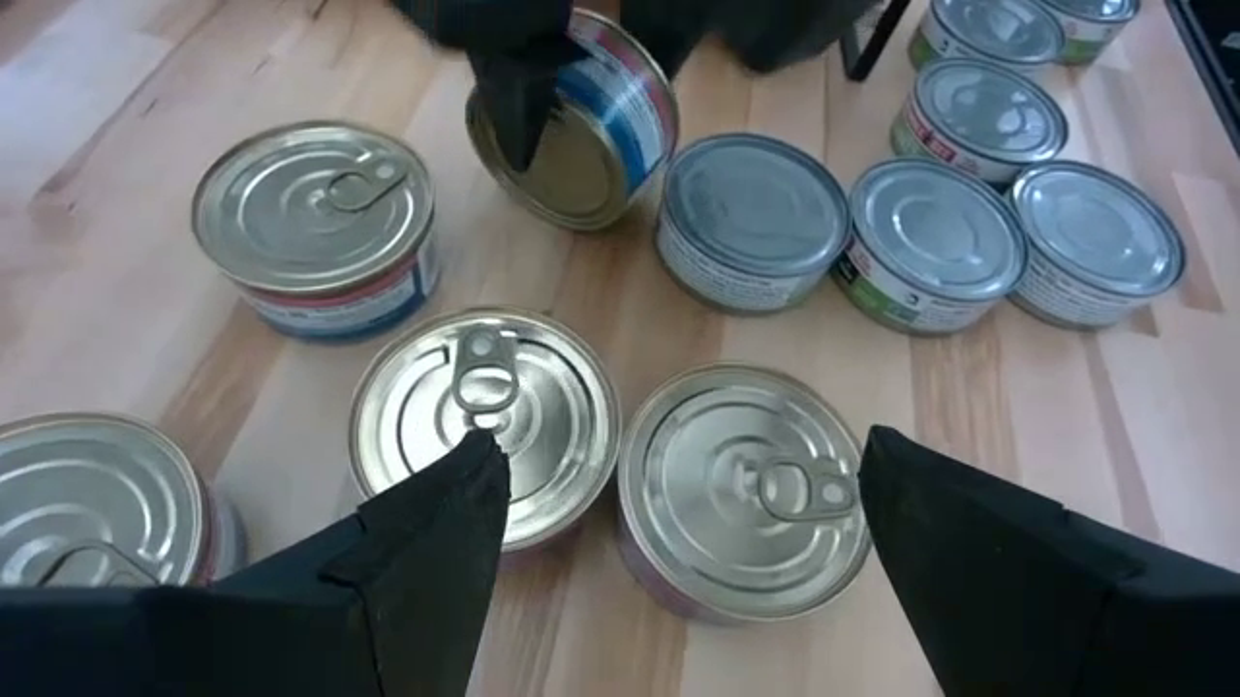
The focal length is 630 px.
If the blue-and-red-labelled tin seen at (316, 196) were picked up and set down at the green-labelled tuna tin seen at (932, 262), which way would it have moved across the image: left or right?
right
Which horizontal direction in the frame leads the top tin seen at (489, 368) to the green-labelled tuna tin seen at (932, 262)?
right
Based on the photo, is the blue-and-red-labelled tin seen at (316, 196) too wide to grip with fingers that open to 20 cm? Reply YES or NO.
NO
